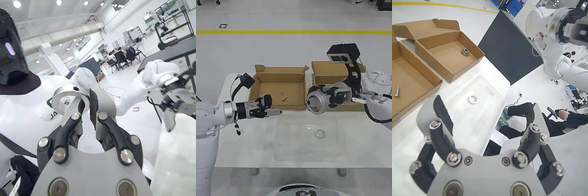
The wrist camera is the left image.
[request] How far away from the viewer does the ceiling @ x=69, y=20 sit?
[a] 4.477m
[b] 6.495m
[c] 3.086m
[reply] a
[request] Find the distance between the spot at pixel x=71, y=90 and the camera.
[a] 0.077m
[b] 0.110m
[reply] b
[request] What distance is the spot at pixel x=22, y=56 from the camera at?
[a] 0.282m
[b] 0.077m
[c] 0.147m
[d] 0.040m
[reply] a
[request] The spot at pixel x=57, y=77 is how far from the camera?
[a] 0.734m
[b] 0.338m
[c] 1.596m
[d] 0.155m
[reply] b
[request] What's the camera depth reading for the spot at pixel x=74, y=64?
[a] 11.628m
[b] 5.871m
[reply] b
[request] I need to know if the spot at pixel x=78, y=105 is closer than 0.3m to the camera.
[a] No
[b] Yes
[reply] b
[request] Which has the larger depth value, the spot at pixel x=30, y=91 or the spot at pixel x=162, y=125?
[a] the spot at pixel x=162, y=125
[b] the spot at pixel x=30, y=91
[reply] a
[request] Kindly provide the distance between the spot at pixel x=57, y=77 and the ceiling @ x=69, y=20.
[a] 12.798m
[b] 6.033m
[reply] b
